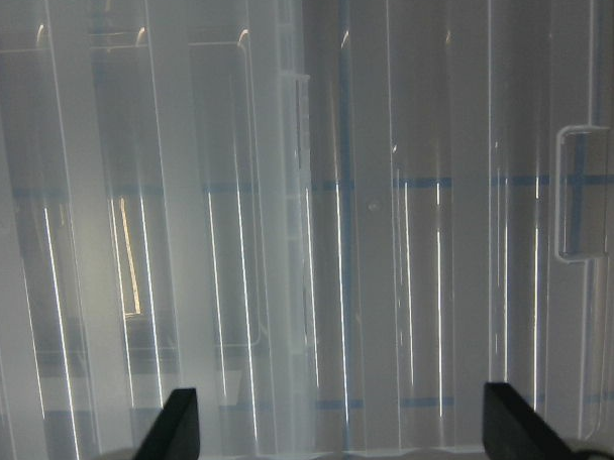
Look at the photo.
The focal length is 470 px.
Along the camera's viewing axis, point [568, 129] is 473 mm out.
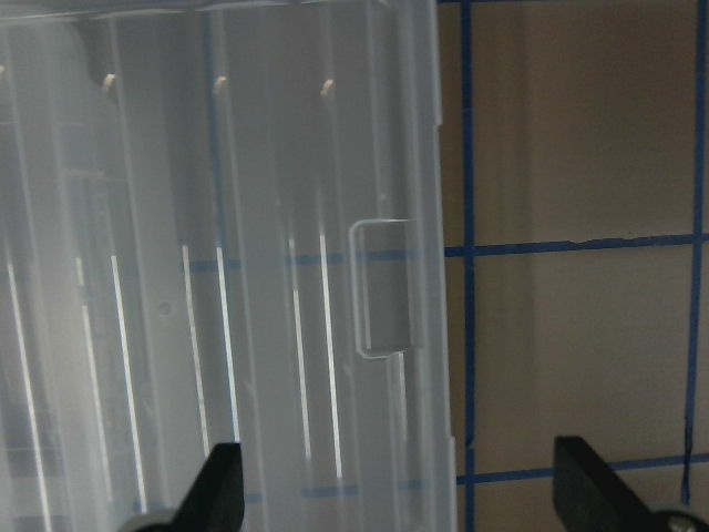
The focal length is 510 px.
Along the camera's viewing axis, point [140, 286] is 484 mm out.
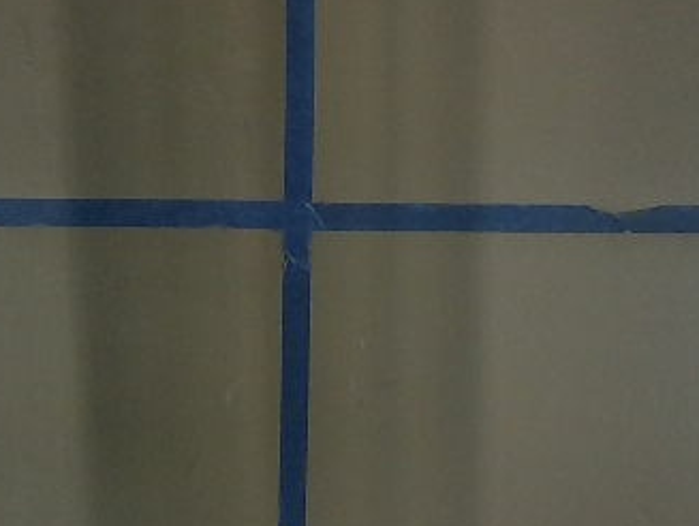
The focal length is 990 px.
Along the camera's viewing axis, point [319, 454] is 363 mm out.
